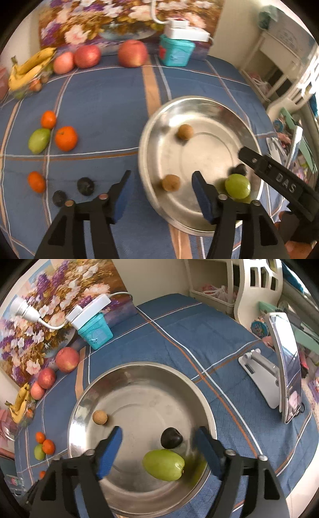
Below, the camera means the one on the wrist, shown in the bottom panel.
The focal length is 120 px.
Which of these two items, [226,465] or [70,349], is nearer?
[226,465]

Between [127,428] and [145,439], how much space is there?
3.4cm

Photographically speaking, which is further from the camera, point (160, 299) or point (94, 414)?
point (160, 299)

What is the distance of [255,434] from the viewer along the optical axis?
130 millimetres

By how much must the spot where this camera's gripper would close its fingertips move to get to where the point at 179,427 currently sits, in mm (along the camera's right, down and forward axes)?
(26, 8, 34)

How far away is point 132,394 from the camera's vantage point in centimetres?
20.3

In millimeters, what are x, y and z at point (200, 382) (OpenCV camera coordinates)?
(65, -21, 182)

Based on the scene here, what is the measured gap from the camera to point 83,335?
24.3 centimetres

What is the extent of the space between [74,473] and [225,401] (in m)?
0.193

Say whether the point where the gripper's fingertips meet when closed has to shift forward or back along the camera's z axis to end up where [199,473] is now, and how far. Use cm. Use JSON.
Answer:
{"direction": "back", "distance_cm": 1.9}

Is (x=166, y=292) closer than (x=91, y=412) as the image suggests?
No

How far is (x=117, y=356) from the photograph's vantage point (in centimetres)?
24.8

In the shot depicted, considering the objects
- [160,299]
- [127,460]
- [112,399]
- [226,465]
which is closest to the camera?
[226,465]

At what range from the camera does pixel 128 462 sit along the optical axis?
0.524 feet

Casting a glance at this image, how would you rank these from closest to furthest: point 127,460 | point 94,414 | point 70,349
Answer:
point 127,460 → point 94,414 → point 70,349

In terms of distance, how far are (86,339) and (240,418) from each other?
1.237ft

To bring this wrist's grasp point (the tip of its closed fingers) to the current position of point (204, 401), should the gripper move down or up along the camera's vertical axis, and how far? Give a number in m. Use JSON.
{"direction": "up", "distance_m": 0.030}

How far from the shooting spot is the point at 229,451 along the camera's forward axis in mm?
69

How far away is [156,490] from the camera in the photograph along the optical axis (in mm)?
131

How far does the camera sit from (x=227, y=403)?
160 mm

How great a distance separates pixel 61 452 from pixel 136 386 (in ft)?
0.774

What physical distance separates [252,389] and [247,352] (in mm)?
80

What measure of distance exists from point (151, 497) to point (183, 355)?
0.759ft

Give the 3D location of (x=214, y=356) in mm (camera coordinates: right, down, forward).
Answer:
(98, -68, 192)

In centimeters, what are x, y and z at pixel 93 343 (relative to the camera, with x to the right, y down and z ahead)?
(-18.0, -14.2, 27.8)

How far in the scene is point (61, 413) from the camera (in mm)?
232

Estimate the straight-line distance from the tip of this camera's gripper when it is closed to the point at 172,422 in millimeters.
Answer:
44
